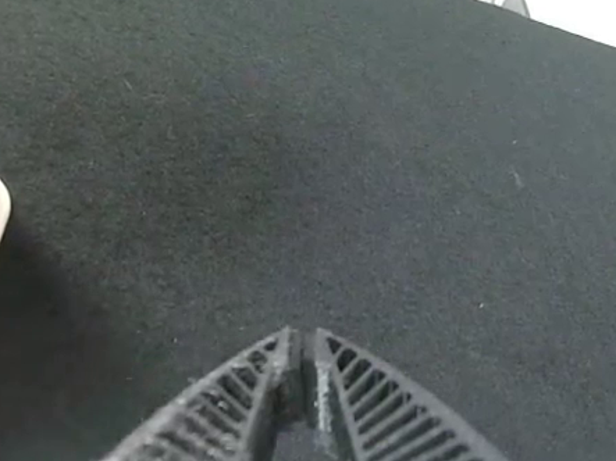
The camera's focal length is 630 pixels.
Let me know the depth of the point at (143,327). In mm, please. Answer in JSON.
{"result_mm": 212}
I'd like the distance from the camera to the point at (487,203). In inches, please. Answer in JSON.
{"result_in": 12}
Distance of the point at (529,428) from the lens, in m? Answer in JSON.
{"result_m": 0.22}
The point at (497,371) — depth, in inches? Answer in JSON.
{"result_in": 9}
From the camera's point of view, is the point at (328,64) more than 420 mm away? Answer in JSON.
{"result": false}
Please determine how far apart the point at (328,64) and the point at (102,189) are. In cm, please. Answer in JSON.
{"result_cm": 15}
